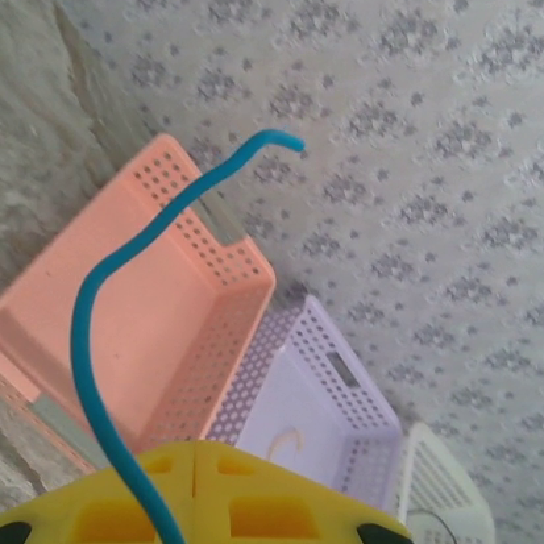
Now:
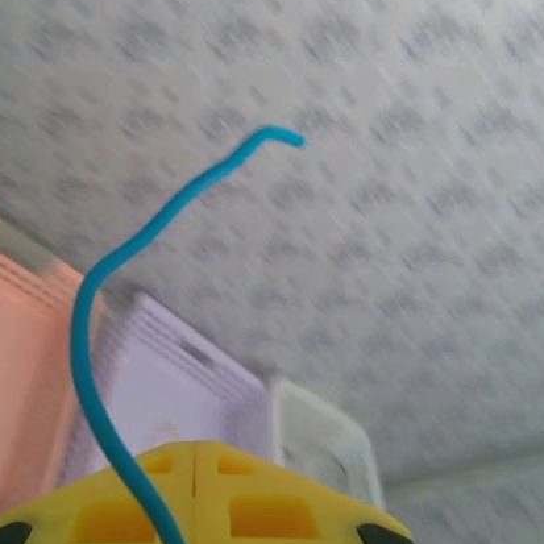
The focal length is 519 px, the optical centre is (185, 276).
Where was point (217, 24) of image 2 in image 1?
[502, 35]
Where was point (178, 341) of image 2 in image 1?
[330, 354]
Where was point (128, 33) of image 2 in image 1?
[398, 27]
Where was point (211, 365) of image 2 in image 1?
[353, 387]
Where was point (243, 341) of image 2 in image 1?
[389, 373]
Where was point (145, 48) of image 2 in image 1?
[410, 45]
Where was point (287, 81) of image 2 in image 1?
out of view
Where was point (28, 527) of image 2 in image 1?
on the gripper
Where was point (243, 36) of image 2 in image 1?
[526, 53]
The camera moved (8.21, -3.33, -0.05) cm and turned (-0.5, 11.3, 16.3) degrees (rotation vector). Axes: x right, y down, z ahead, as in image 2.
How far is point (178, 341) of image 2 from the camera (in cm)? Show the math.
In image 1: (330, 354)
Lens distortion: small
With the camera's turn undone = (330, 354) rotated by (0.5, -11.3, -16.3) degrees = (240, 319)
Parallax in x = 240 - 178 = 62 px
Pixels from centre = 240 - 185 = 55 px
Depth = (focal length * move right - pixels from centre * move ahead) / parallax = (519 * 8.21 - 55 * (-0.05)) / 62 = (4260.99 - (-2.75)) / 62 = 4263.74 / 62 = 68.8 cm
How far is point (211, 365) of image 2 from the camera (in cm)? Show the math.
In image 1: (353, 387)
Lens distortion: small
With the camera's turn undone = (353, 387) rotated by (0.5, -11.3, -16.3) degrees = (269, 342)
Parallax in x = 269 - 211 = 58 px
Pixels from centre = 269 - 185 = 84 px
Depth = (focal length * move right - pixels from centre * move ahead) / parallax = (519 * 8.21 - 84 * (-0.05)) / 58 = (4260.99 - (-4.2)) / 58 = 4265.19 / 58 = 73.5 cm
